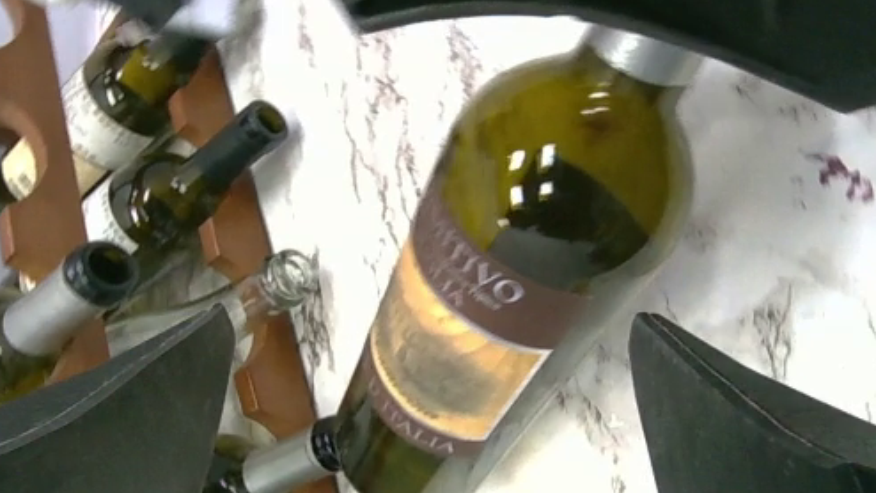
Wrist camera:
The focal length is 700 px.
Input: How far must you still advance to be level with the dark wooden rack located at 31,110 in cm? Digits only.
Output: 21.3
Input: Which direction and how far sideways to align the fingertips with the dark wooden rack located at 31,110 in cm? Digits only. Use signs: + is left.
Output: 22.7
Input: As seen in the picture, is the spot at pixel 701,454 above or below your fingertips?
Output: below
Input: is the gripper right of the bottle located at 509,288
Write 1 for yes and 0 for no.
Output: 0
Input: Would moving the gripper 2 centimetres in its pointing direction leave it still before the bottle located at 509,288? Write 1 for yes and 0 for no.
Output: 1
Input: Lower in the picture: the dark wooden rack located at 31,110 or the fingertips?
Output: the fingertips
